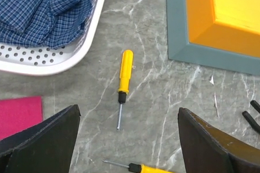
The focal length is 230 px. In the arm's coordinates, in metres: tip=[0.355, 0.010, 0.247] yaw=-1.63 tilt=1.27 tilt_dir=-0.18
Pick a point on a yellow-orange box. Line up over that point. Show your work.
Yellow-orange box: pixel (249, 8)
Going straight down, the gripper lands at: (81, 145)
Offset right in the image: about 0.226 m
Offset up in the image: about 0.211 m
Image right, in the arm's axes = (cos(yaw), sin(yaw)) = (cos(-1.63), sin(-1.63)) = (-0.059, -0.998)
Image up, in the arm's axes = (-sin(yaw), cos(yaw)) = (0.998, -0.059)
Move = offset right * image right + offset up * image up = 0.226 * (-0.059, -0.998) + 0.211 * (0.998, -0.059) = (0.197, -0.238) m
New position = tip + move = (0.355, 0.010) + (0.197, -0.238) = (0.552, -0.228) m
Length of the move = sqrt(0.197^2 + (-0.238)^2) = 0.309 m
Lined up already (within 0.02 m)? 0.309 >= 0.02, so no
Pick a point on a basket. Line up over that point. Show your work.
Basket: pixel (28, 58)
Going straight down, the gripper lands at: (81, 145)
Offset right in the image: about -0.097 m
Offset up in the image: about 0.128 m
Image right, in the arm's axes = (cos(yaw), sin(yaw)) = (cos(-1.63), sin(-1.63)) = (-0.059, -0.998)
Image up, in the arm's axes = (-sin(yaw), cos(yaw)) = (0.998, -0.059)
Move = offset right * image right + offset up * image up = -0.097 * (-0.059, -0.998) + 0.128 * (0.998, -0.059) = (0.133, 0.089) m
New position = tip + move = (0.355, 0.010) + (0.133, 0.089) = (0.488, 0.099) m
Length of the move = sqrt(0.133^2 + 0.089^2) = 0.160 m
Lined up already (within 0.02 m)? 0.160 >= 0.02, so no
